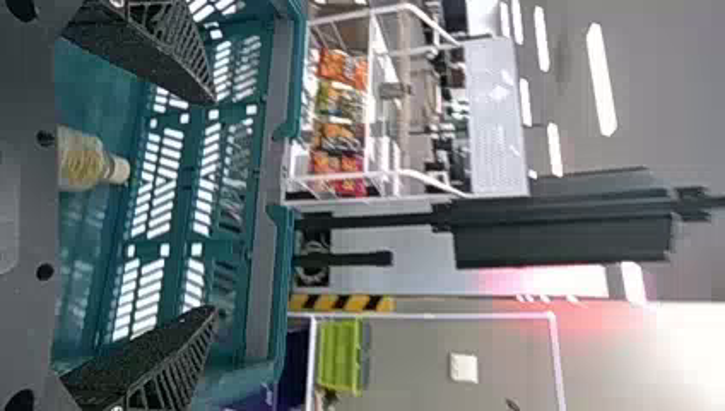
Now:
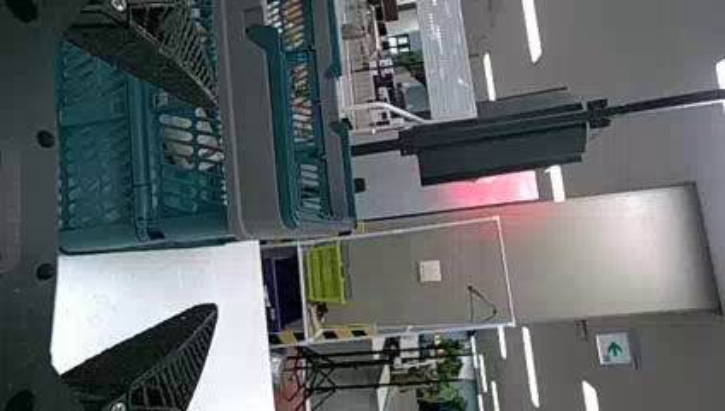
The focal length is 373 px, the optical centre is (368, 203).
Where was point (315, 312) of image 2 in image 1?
[321, 399]
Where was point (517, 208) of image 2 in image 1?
[580, 305]
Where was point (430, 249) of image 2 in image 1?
[465, 342]
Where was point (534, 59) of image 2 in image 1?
[606, 132]
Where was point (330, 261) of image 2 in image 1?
[346, 340]
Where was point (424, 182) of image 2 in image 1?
[459, 265]
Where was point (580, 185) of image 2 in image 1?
[662, 280]
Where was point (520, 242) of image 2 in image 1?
[581, 349]
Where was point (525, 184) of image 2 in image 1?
[591, 277]
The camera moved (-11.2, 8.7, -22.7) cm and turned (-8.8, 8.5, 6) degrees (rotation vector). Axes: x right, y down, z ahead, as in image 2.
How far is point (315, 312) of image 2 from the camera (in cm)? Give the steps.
Match in image 1: (321, 399)
Lens distortion: small
With the camera's turn undone = (321, 399) rotated by (8.8, -8.5, -6) degrees = (286, 341)
Shift in x = 286 − 315 = -29 px
Pixels from centre = 286 − 368 = -82 px
Depth = (focal length × move right − pixels from centre × move ahead) ÷ shift = (373 × (-11.2) − (-82) × (-22.7)) ÷ (-29) = (-4177.6 − 1861.4) ÷ (-29) = -6039 ÷ (-29) = 208.2 cm
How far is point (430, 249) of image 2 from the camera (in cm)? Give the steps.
Match in image 1: (465, 342)
Lens distortion: small
With the camera's turn undone = (465, 342) rotated by (8.8, -8.5, -6) degrees = (415, 270)
Shift in y = 270 − 249 = 21 px
Pixels from centre = 270 − 203 = 67 px
Depth = (focal length × move down − pixels from centre × move ahead) ÷ shift = (373 × 8.7 − 67 × (-22.7)) ÷ 21 = (3245.1 − (-1520.9)) ÷ 21 = 4766 ÷ 21 = 227.0 cm
